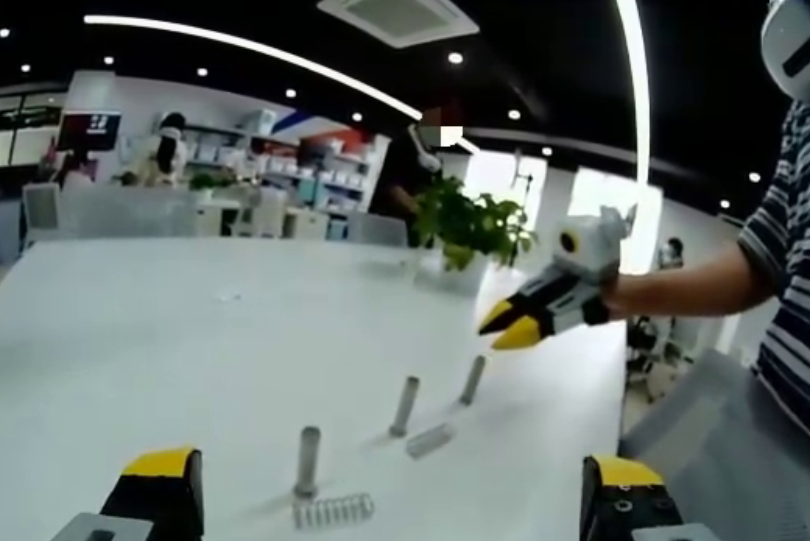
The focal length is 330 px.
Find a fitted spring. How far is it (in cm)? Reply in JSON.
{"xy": [340, 510], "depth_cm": 18.9}
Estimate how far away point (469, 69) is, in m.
3.188
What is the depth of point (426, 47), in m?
2.887
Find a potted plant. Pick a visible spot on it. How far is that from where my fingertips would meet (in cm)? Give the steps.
Where the fingertips would meet: pixel (409, 459), depth: about 11.6 cm
Potted plant: pixel (483, 229), depth: about 89.3 cm
Forward = object depth - fingertip depth = 89.3 - 11.6 = 77.7 cm
Right of the fingertips: about 23.0 cm
Down from the fingertips: about -26.8 cm
Total distance = sqrt(forward^2 + right^2 + down^2) = sqrt(77.7^2 + 23.0^2 + (-26.8)^2) = 85.3 cm
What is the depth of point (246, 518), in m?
0.160
